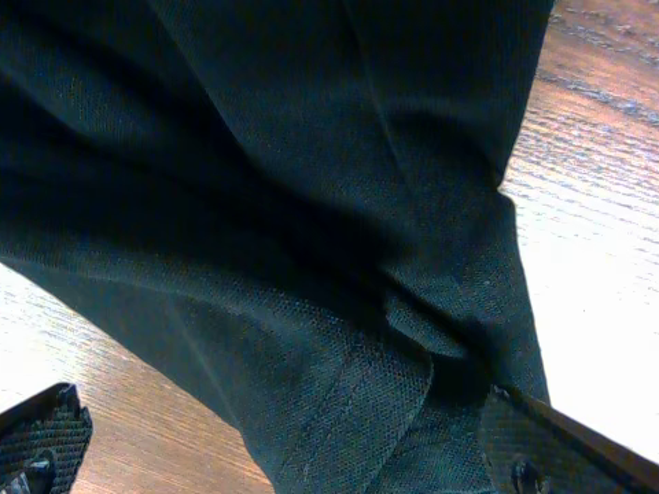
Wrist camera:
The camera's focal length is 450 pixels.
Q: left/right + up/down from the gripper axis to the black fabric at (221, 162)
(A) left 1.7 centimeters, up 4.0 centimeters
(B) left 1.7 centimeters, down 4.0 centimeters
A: A
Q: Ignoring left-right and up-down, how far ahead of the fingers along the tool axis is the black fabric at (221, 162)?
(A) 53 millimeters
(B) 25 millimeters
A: A
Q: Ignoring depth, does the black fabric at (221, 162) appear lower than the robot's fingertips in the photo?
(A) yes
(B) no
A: B
